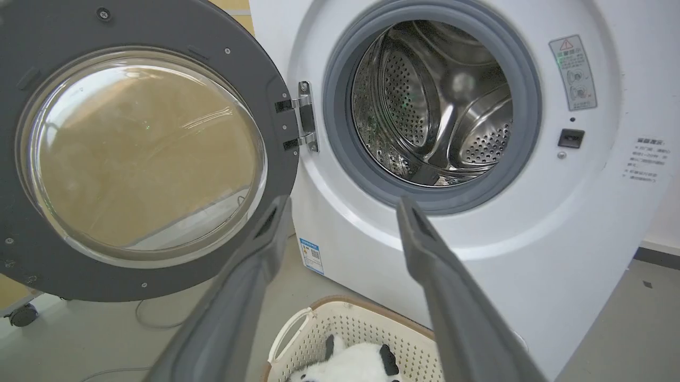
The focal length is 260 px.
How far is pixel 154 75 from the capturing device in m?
0.32

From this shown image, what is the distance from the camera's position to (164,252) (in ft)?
1.28

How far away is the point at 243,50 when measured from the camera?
38.8 centimetres

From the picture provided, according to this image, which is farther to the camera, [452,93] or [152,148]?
[452,93]

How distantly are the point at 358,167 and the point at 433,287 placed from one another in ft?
1.47

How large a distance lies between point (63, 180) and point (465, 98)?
798 mm

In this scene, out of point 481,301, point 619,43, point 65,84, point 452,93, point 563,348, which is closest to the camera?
point 481,301

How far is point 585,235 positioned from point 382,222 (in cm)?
30.7

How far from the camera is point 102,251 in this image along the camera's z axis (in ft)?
1.14

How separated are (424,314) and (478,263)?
0.654 feet

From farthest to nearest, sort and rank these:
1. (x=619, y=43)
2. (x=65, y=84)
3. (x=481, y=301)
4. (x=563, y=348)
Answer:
(x=563, y=348)
(x=65, y=84)
(x=619, y=43)
(x=481, y=301)

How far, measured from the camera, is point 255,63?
0.41 metres

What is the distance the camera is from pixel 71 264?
332 mm

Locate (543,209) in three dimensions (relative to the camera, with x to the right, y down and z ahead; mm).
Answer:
(276, 26, 344)

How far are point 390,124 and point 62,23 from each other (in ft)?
2.41

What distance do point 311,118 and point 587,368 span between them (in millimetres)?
737

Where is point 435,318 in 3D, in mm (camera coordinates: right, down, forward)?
(27, 36, 72)

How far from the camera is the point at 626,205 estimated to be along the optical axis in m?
0.27

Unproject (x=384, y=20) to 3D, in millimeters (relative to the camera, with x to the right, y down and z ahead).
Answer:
(63, -237, 358)

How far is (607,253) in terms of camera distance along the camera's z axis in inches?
12.04

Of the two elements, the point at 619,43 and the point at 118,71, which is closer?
the point at 619,43

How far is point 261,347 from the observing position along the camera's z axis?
59.8 centimetres

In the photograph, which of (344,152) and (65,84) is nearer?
(65,84)
